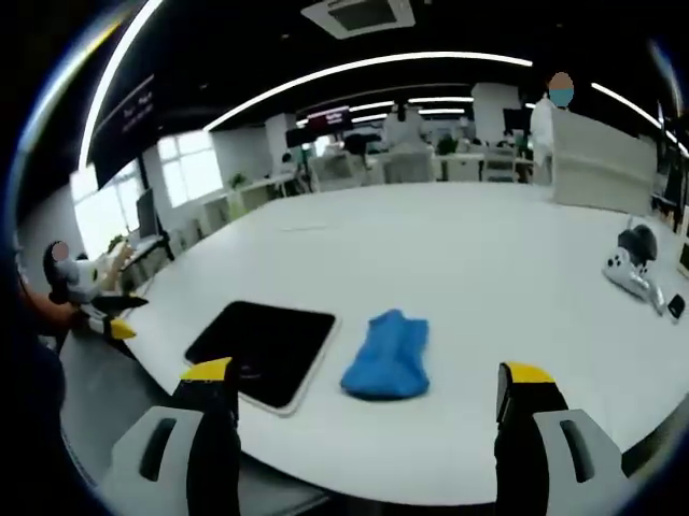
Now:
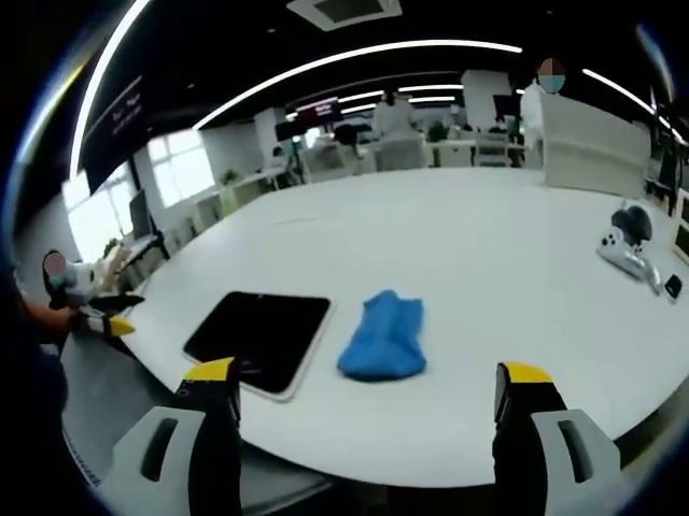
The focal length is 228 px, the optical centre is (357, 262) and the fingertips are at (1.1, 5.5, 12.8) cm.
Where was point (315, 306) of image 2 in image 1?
[321, 322]
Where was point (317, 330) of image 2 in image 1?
[321, 346]
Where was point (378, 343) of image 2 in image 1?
[383, 362]
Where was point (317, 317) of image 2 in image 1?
[321, 333]
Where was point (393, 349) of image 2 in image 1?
[398, 369]
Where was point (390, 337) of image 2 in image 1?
[396, 356]
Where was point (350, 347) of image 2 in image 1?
[354, 365]
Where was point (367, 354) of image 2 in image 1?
[372, 372]
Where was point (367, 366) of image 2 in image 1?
[371, 384]
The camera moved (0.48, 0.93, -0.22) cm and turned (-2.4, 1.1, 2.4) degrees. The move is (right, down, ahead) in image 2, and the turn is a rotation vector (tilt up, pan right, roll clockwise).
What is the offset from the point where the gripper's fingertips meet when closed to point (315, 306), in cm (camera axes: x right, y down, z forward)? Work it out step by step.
In image 1: (321, 322)
Lens distortion: small
With the camera's turn undone = (321, 322) rotated by (2.4, -1.1, -2.4) degrees = (319, 314)
Shift in y = 314 - 306 = 8 px, too small to triangulate
Estimated depth: about 31.3 cm
Right of the camera: about -5.8 cm
Down from the camera: about 6.2 cm
Offset = (right, down, depth) - fingertips = (-5.8, 6.2, 31.3) - (1.1, 5.5, 12.8) = (-6.9, 0.7, 18.5) cm
Would the fingertips close on that exact spot? no
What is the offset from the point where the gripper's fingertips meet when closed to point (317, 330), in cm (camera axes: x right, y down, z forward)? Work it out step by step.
In image 1: (321, 346)
Lens distortion: small
With the camera's turn undone = (321, 346) rotated by (2.4, -1.1, -2.4) degrees = (320, 337)
Shift in y = 337 - 330 = 7 px, too small to triangulate
Estimated depth: about 27.4 cm
Right of the camera: about -5.1 cm
Down from the camera: about 8.5 cm
Offset = (right, down, depth) - fingertips = (-5.1, 8.5, 27.4) - (1.1, 5.5, 12.8) = (-6.2, 3.0, 14.6) cm
Would the fingertips close on that exact spot? no
